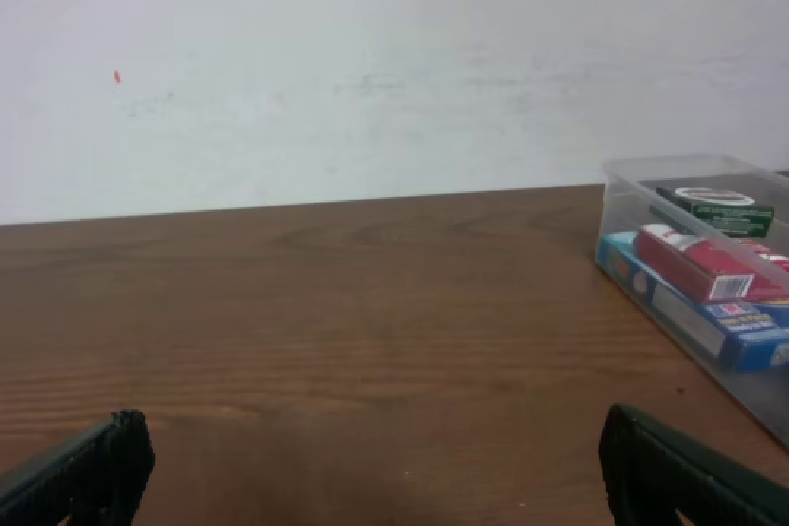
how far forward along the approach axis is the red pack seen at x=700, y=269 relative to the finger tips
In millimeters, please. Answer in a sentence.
The remaining forward travel before the fingers are even with the red pack seen at x=700, y=269 is 241mm.
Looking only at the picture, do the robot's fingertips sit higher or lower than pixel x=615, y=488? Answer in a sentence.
In the picture, the robot's fingertips appear higher than pixel x=615, y=488.
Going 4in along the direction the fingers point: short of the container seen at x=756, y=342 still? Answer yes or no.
yes
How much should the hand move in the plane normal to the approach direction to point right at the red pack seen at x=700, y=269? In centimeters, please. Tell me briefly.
You'd move 25cm right and 8cm down.
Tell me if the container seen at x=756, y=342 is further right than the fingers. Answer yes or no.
yes
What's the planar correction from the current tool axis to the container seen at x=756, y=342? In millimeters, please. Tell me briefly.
The gripper should go 249mm right and 104mm down.
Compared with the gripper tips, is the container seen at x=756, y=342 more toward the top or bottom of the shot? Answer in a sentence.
The container seen at x=756, y=342 is nearer the top of the shot than the gripper tips.
